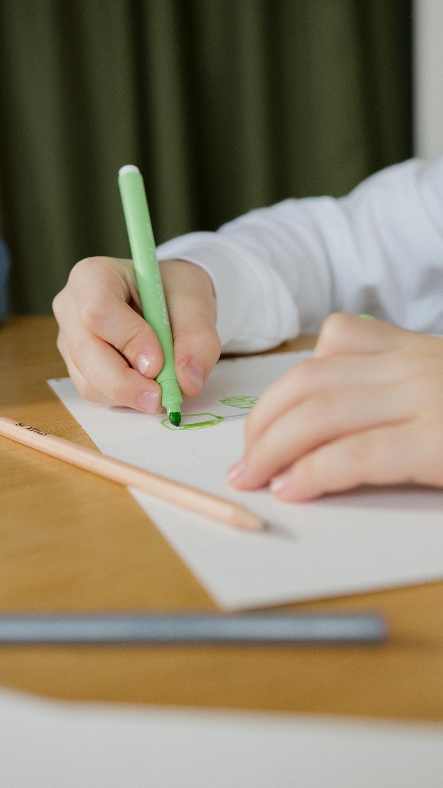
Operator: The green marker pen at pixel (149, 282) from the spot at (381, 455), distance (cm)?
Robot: 17.1 cm.
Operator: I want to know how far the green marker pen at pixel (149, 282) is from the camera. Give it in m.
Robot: 0.443 m.
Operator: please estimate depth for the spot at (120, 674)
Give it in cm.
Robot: 25.8 cm.
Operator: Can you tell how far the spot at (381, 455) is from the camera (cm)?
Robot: 31.5 cm.
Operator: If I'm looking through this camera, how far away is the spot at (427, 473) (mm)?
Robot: 317 mm.
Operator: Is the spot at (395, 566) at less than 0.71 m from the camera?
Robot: Yes.
